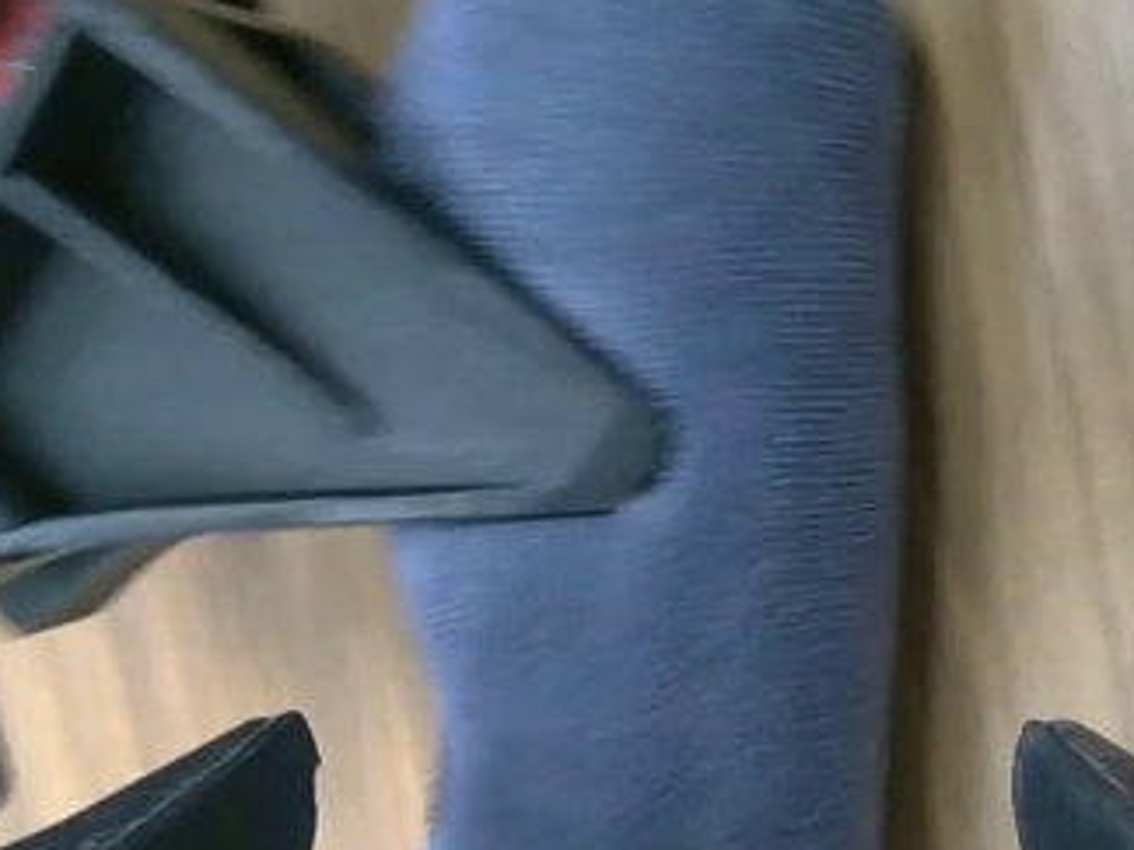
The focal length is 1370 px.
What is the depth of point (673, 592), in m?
0.157
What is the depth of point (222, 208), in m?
0.153
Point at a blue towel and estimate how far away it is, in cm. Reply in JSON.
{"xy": [642, 99], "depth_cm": 14.9}
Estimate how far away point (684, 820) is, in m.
0.161
